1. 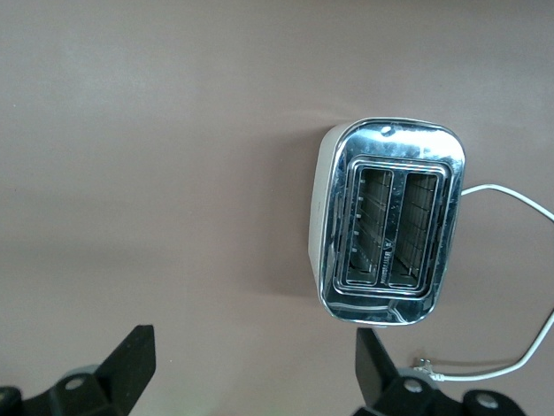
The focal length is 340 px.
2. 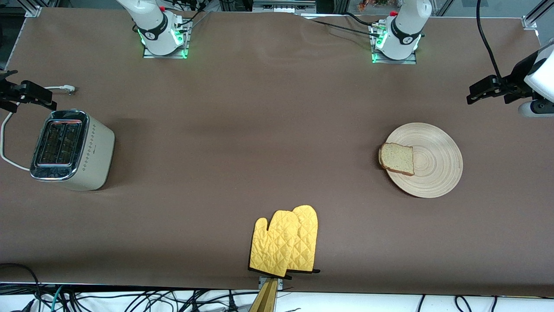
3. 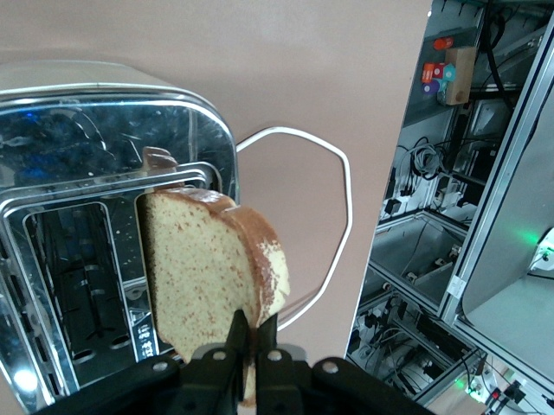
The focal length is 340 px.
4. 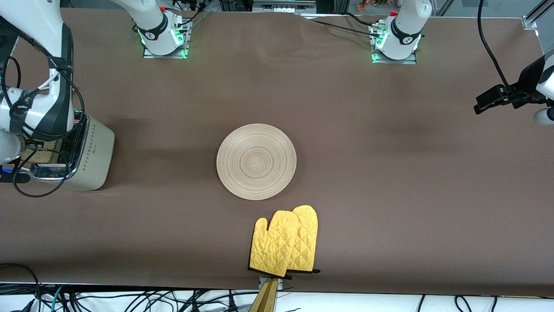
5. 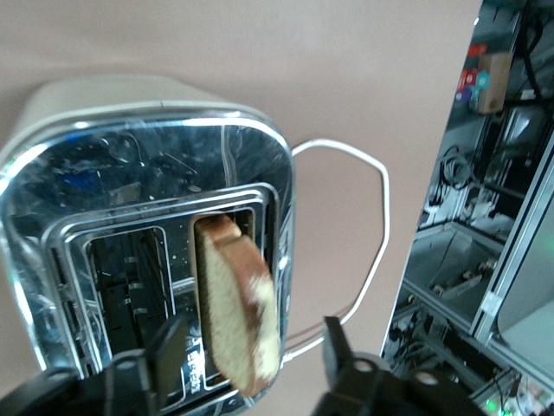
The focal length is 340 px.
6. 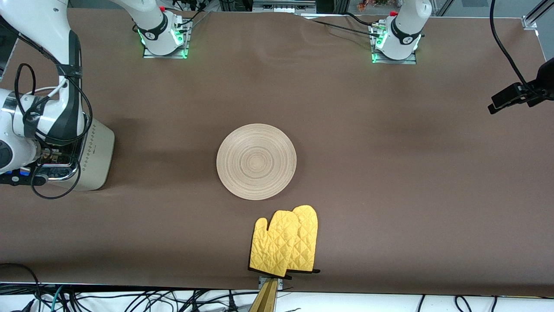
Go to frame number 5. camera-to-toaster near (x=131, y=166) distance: 148 millimetres
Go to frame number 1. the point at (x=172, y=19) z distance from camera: 517 millimetres
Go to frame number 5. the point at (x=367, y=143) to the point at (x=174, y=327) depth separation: 332 millimetres
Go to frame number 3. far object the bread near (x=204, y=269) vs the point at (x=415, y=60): the point at (x=415, y=60)
